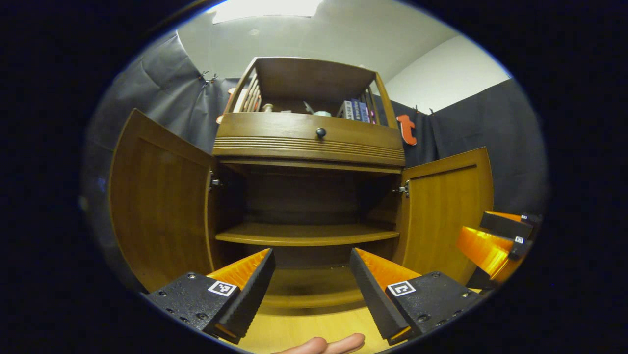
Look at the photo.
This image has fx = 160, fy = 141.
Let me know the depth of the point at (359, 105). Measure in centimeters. 24.3 centimeters.
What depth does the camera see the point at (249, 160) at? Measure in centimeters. 14.4 centimeters.
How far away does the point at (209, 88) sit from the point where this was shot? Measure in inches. 10.1 inches.
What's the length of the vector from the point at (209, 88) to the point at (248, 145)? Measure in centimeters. 30.9 centimeters.
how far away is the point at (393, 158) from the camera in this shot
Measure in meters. 0.146 meters.
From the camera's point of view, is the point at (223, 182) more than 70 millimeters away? Yes.
